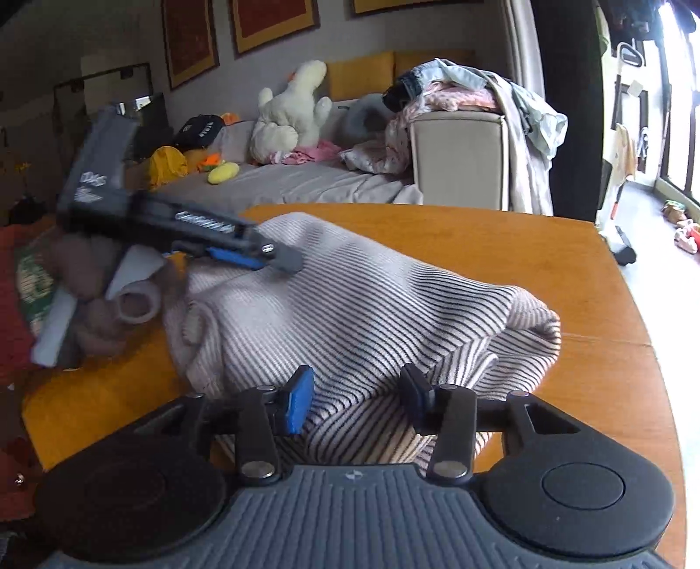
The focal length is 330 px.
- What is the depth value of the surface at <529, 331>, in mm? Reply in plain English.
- From the viewpoint of this photo, the surface at <529, 331> is 157 millimeters away.
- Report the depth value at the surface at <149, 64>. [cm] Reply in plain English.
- The camera sees the surface at <149, 64> at a depth of 199.6 centimeters.
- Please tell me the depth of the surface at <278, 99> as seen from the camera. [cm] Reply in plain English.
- The distance from the camera to the surface at <278, 99> is 141.0 centimeters.
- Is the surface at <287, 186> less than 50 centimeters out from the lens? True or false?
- False
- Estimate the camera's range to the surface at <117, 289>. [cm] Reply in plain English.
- From where the picture was taken, the surface at <117, 289> is about 16.6 centimeters away.
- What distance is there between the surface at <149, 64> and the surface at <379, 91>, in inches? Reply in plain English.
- The segment joining the surface at <149, 64> and the surface at <379, 91> has a length of 94.9 inches.
